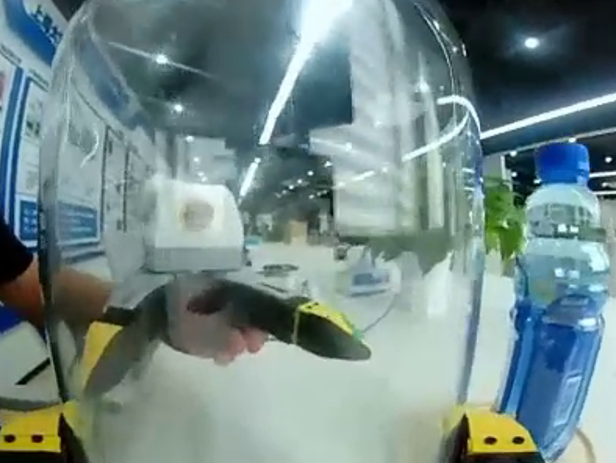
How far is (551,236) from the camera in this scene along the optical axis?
0.148m

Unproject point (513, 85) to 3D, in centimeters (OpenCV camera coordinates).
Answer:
(240.8, -169.0, 299.9)

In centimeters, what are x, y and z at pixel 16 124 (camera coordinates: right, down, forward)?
(-162.9, -66.3, 126.4)

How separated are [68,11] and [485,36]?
357.8 cm

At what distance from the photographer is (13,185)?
129.8 cm

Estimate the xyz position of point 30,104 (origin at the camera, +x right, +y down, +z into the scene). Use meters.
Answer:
(-1.666, -0.840, 1.388)

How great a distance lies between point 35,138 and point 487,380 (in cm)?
238.6

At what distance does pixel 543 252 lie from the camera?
151mm

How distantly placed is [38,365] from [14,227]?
84.4 cm

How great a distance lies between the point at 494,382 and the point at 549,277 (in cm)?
24.2

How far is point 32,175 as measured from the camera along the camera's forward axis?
150.2 centimetres

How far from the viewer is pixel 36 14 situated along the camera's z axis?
3.932ft

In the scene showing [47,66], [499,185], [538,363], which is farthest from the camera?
[47,66]

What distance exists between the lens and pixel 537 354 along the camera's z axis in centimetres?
14.8

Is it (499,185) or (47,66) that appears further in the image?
(47,66)

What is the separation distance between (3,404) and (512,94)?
14.885 ft

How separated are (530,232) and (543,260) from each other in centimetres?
2.1

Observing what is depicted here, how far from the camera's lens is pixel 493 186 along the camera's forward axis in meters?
0.548

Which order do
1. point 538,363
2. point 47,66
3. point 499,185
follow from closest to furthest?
1. point 538,363
2. point 499,185
3. point 47,66

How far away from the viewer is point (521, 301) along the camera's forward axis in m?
0.167

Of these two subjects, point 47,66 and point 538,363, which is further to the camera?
point 47,66

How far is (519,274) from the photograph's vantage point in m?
0.173
